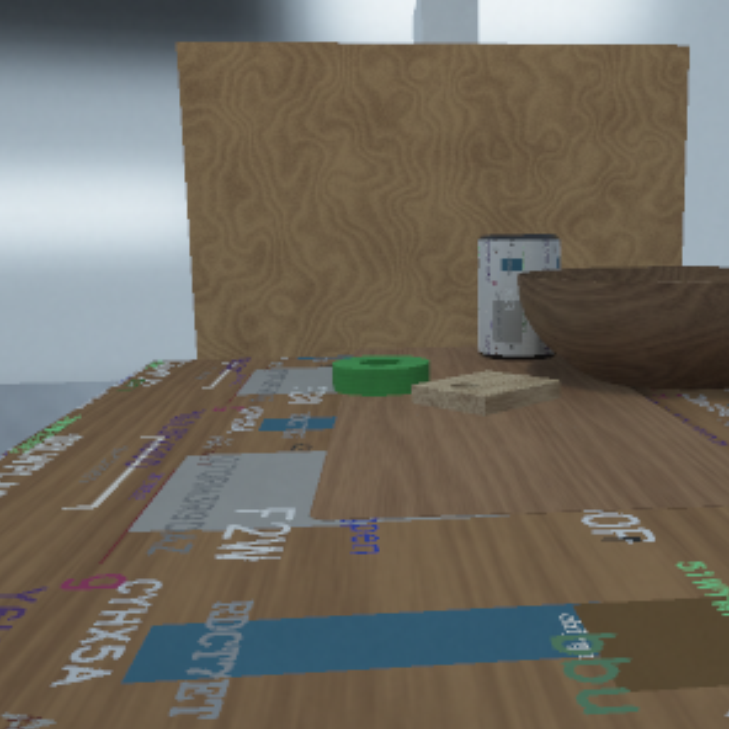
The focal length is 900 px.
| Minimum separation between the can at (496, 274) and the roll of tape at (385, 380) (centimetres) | 12.5 |
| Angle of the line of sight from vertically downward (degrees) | 82 |
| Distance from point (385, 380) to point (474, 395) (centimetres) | 9.1 |
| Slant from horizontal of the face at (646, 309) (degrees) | 79 |
